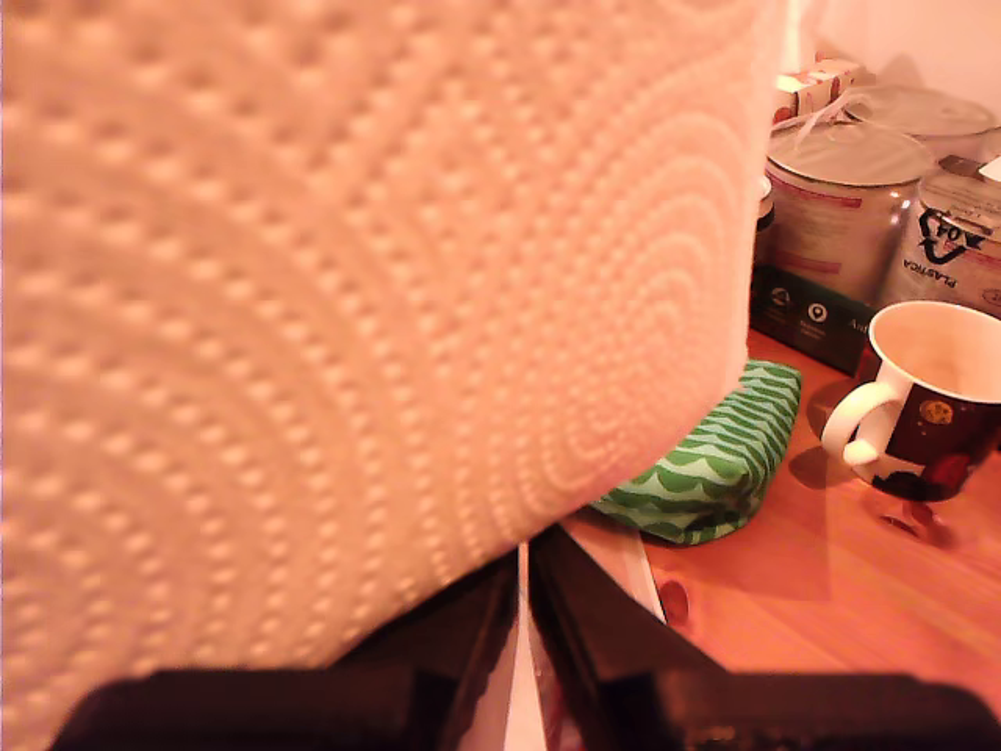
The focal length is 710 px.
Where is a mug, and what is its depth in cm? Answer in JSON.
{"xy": [915, 429], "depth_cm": 35.5}
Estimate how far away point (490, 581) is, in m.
0.099
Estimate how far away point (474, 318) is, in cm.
7.3
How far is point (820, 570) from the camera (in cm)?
35.3
